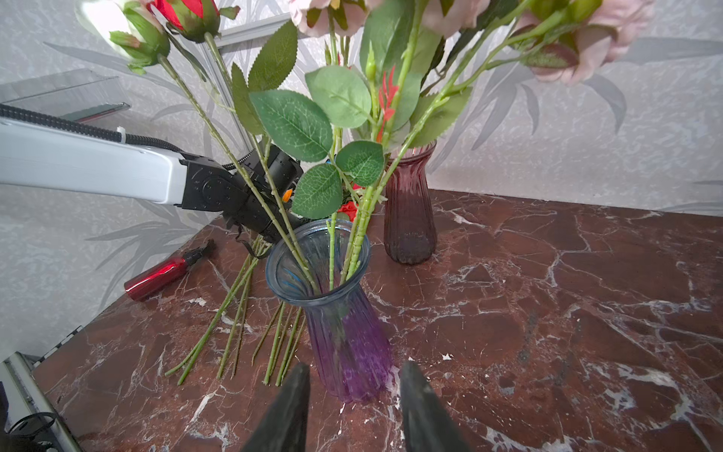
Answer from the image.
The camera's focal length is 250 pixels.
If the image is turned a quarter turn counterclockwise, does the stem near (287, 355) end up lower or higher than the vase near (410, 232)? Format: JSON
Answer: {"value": "lower"}
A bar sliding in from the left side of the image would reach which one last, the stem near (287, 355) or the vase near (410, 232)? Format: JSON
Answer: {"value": "the vase"}
